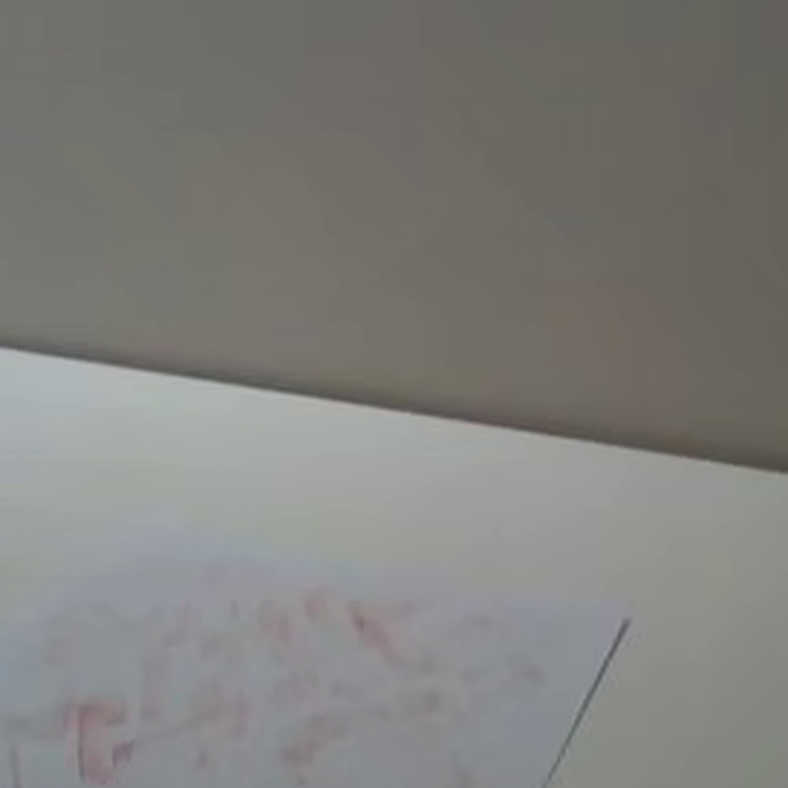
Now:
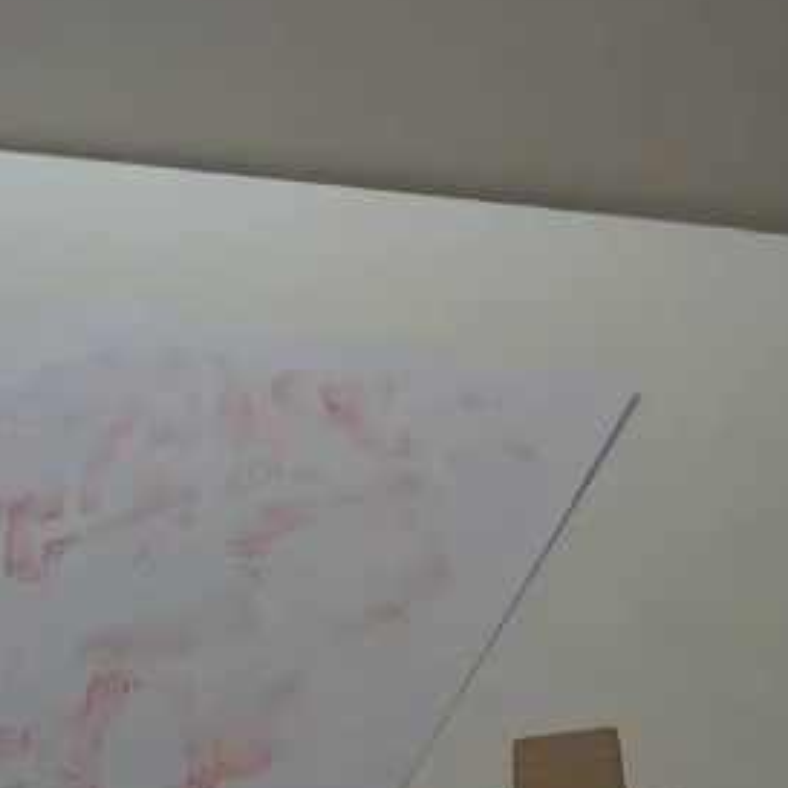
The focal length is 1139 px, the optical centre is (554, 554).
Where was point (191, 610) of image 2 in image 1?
out of view
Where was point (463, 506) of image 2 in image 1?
[481, 722]
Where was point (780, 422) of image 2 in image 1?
[750, 649]
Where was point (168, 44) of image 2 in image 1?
[204, 275]
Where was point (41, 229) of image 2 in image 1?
[82, 437]
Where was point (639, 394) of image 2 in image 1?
[628, 619]
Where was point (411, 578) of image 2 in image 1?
out of view
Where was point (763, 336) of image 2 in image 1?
[732, 567]
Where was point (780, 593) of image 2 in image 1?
out of view
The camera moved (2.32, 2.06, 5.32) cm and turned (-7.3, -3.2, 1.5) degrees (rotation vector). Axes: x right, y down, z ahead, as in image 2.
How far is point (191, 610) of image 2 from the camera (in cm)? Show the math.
Same point in image 1: out of view, so can't triangulate
Depth by eye: about 28.2 cm
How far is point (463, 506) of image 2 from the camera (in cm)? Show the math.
Same point in image 1: (481, 722)
Lens distortion: small
Corrected for the turn = (481, 722) rotated by (7.3, 3.2, -1.5) degrees = (548, 576)
Shift in x = 548 - 463 = 85 px
Pixels from centre = 548 - 554 = -6 px
Depth = (focal length * move right - pixels from centre * move ahead) / shift = (1139 * 2.32 - (-6) * 5.32) / 85 = (2642.48 - (-31.92)) / 85 = 2674.4 / 85 = 31.5 cm
